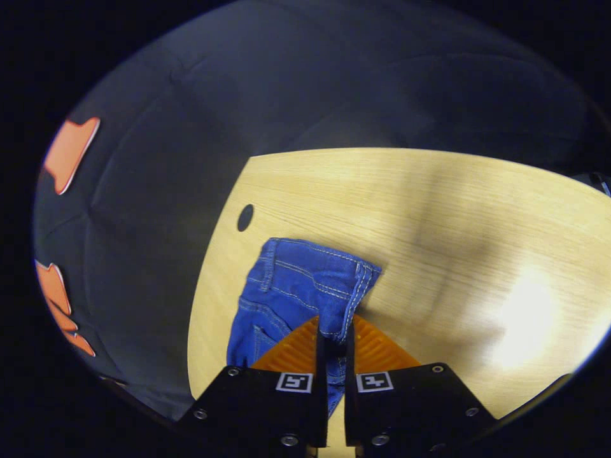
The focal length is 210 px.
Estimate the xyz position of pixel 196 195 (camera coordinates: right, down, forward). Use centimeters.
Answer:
(-26.5, -9.1, 44.0)

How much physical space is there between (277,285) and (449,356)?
0.594 feet

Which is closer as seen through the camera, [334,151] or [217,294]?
[334,151]

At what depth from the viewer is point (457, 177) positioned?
145mm

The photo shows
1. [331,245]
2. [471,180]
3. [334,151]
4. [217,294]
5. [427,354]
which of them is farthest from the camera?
[217,294]

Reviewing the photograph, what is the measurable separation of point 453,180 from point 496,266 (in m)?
0.096

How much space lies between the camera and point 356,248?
19.6cm

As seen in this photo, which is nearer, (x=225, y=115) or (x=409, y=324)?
(x=409, y=324)

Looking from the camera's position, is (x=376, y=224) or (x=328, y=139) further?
(x=328, y=139)

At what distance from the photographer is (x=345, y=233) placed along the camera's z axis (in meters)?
0.212

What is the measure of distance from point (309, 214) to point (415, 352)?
0.214 meters

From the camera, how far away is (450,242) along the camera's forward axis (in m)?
0.133

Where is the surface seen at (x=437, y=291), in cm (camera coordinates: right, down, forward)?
(10.0, 5.5, 12.7)

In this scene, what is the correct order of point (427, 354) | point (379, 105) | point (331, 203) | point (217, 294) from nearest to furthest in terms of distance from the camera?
point (427, 354)
point (331, 203)
point (217, 294)
point (379, 105)

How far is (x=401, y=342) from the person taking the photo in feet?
0.419

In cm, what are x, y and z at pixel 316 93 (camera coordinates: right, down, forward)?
(1.3, -39.2, 41.8)

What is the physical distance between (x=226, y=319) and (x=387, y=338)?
307 millimetres

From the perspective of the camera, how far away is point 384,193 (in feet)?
0.646

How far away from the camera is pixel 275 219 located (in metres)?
0.315

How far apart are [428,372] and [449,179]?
0.582 ft

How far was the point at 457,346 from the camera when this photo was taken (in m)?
0.096

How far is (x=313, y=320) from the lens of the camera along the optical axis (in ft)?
0.443

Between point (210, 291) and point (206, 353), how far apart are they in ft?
0.577
